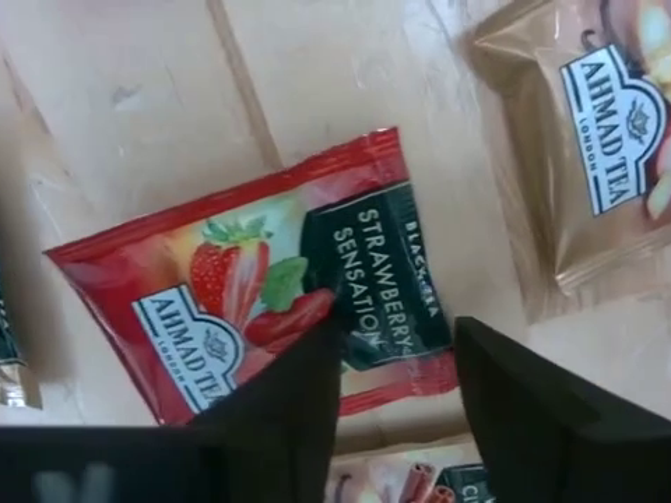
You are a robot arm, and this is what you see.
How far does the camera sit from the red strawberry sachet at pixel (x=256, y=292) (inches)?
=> 3.7 in
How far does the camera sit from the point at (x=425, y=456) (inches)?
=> 4.7 in
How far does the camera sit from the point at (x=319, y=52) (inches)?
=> 3.5 in
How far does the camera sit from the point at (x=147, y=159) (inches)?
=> 3.8 in
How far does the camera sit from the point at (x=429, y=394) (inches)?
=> 4.3 in
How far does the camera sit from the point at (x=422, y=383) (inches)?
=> 4.2 in
